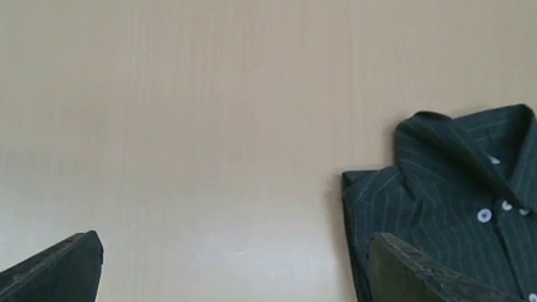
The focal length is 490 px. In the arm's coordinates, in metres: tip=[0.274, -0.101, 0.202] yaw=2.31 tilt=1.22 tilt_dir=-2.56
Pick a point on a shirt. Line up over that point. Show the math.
Shirt: pixel (501, 222)
Spot straight below the gripper: (131, 295)
Offset right in the picture ≈ 0.301 m
Offset up in the picture ≈ 0.066 m
Picture right, in the arm's axes = (cos(yaw), sin(yaw)) = (cos(2.31), sin(2.31)) = (-0.674, 0.739)
Picture up, in the arm's axes = (-sin(yaw), cos(yaw)) = (-0.739, -0.674)
Move = offset right × picture right + offset up × picture up = 0.301 × (-0.674, 0.739) + 0.066 × (-0.739, -0.674) = (-0.252, 0.178) m
New position = tip + move = (0.274, -0.101) + (-0.252, 0.178) = (0.022, 0.077) m
Length of the move = √((-0.252)² + 0.178²) = 0.309 m
Lined up to begin with (within 0.02 m)? 0.309 ≥ 0.02, so no
